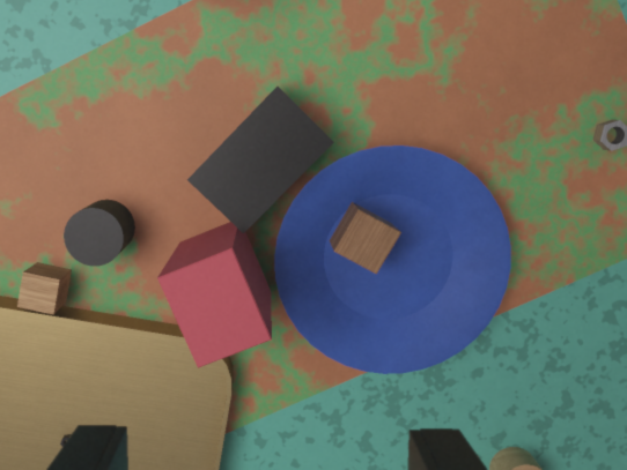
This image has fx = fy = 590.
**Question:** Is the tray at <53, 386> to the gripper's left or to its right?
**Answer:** Left

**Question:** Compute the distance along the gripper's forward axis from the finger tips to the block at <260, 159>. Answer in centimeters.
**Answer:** 27 cm

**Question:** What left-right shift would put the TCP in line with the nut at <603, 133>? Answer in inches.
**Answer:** 9 in right

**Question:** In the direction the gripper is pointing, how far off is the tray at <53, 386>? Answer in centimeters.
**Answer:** 31 cm

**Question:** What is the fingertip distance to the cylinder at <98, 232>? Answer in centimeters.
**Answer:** 30 cm

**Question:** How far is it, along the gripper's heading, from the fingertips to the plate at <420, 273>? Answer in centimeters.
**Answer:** 31 cm

